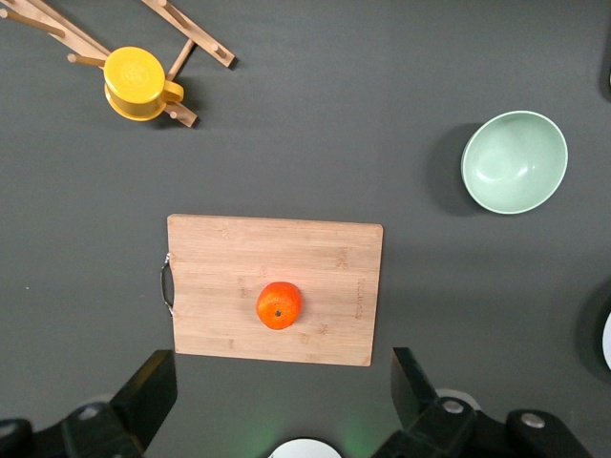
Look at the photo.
From where the picture was taken, the orange is about 0.53m away.
From where the picture was taken, the green bowl is about 0.52m away.
From where the picture was taken, the wooden board @ (x=225, y=258) is about 0.58m away.
The true width of the wooden board @ (x=225, y=258) is 0.32m.
The orange is roughly 0.06m across.
